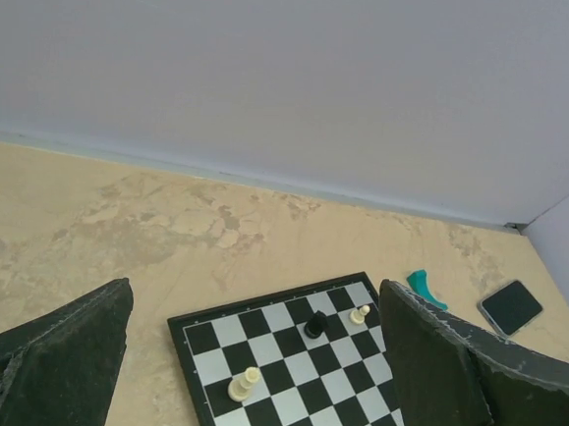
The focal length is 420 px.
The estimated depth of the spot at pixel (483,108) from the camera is 27 in.
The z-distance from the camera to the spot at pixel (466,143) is 30 in.
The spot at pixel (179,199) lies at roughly 25 in from the camera.
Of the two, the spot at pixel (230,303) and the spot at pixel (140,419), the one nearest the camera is the spot at pixel (140,419).
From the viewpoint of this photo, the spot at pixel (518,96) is 27 in away.
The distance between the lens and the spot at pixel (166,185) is 25 in.
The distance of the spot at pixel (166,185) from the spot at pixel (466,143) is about 21 in.
